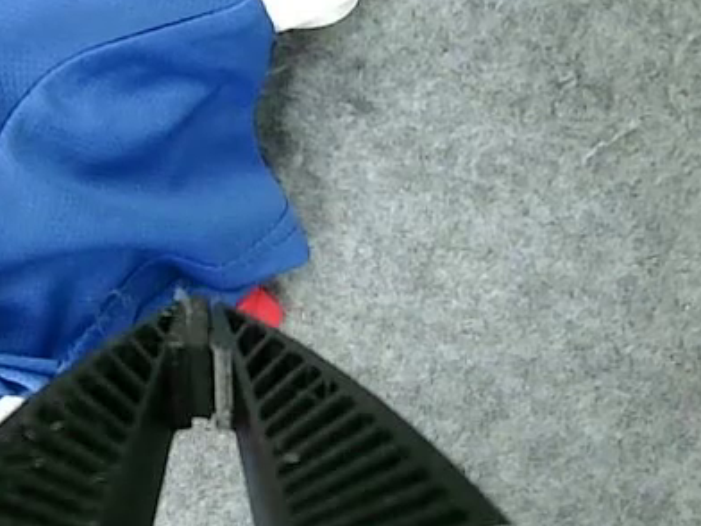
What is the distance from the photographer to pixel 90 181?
178 mm

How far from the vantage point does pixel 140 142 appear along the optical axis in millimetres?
184

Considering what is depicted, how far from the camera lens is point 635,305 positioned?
0.911ft

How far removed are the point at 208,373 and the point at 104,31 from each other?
0.08 m

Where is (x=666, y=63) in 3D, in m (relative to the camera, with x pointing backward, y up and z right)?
(-0.256, 0.060, 0.094)

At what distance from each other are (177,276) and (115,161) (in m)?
0.05

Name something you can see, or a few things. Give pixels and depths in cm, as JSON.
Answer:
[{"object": "blue shirt", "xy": [16, 126], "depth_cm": 16.2}]

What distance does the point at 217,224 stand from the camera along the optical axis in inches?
8.31

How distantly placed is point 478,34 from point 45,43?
136 millimetres

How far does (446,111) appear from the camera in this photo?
252mm

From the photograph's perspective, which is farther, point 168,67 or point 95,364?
point 168,67

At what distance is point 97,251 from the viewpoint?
18.4cm

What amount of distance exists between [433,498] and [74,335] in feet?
0.43

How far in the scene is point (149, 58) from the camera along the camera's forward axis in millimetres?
171

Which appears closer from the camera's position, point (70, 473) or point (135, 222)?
point (70, 473)

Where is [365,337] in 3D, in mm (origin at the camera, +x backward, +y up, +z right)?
(-271, -24, 5)

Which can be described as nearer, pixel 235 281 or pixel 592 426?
pixel 235 281

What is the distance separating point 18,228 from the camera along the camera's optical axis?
0.17 metres
